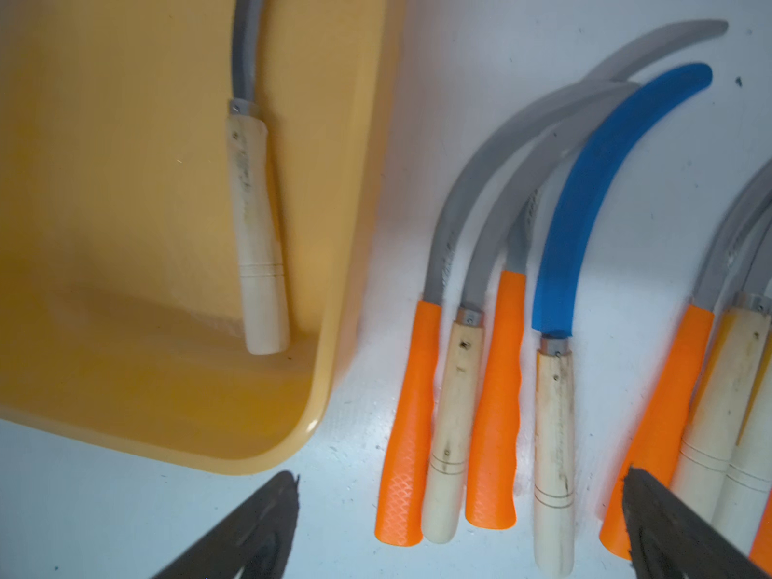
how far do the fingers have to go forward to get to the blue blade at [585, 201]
About 11.8 cm
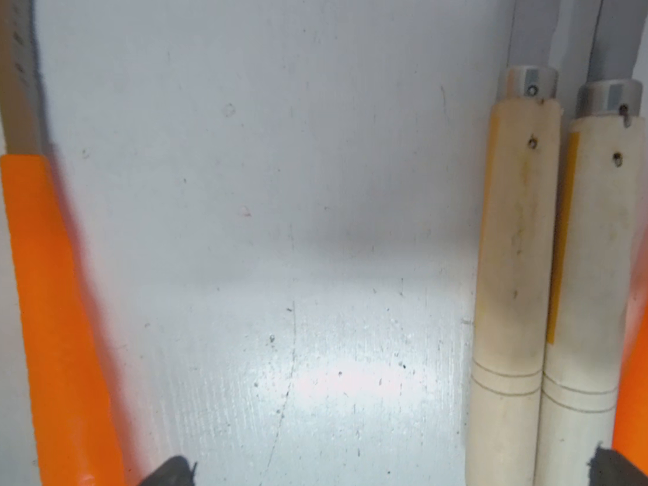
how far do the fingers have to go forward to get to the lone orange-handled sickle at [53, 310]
About 5.0 cm
